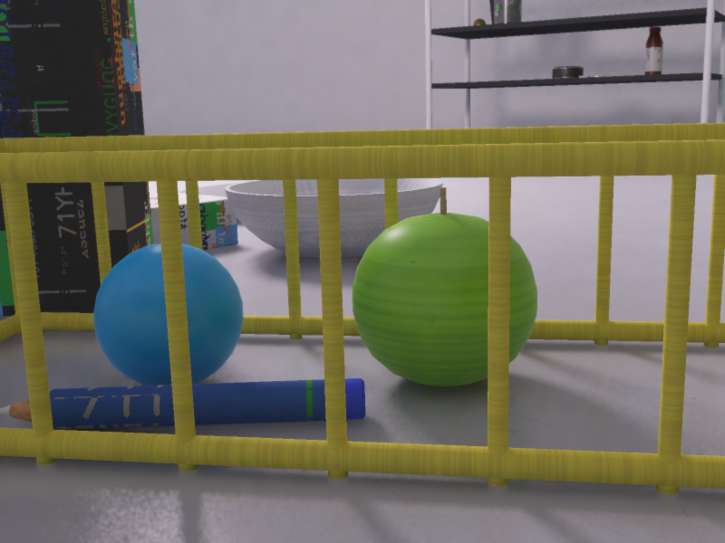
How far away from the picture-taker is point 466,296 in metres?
0.279

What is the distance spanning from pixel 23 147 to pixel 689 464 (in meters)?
0.316

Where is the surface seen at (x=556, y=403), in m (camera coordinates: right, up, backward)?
(0.070, -0.047, -0.292)

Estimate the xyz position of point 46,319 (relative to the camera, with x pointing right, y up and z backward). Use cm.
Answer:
(-15.5, -2.3, -39.8)

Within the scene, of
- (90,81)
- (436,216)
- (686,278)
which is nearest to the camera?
(686,278)

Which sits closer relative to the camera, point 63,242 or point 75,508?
point 75,508

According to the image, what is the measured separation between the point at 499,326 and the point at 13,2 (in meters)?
0.320

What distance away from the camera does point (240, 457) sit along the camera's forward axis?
0.239 meters

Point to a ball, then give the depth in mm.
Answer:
[144,316], 288 mm

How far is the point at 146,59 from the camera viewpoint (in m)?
3.796

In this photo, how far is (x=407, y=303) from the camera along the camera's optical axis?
0.282 m

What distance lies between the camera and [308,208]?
0.529 meters

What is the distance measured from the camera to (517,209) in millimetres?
817

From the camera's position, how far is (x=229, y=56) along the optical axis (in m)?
3.548

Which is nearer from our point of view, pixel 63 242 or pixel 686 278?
pixel 686 278

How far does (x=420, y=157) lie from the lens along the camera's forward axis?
0.698 ft

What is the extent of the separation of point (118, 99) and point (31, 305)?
20.8 cm

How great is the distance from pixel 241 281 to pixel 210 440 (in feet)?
0.895
